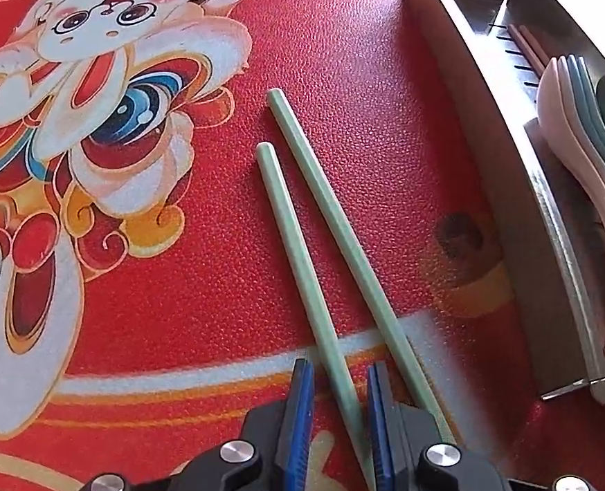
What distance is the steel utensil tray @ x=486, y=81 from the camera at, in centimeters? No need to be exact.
About 14 centimeters.
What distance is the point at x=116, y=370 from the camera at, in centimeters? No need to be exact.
About 13 centimeters.
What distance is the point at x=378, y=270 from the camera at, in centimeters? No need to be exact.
About 15 centimeters.
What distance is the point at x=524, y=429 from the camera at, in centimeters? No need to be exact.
About 12 centimeters.
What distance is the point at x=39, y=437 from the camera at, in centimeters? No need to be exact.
About 12 centimeters.
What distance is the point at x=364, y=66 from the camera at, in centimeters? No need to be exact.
About 21 centimeters.
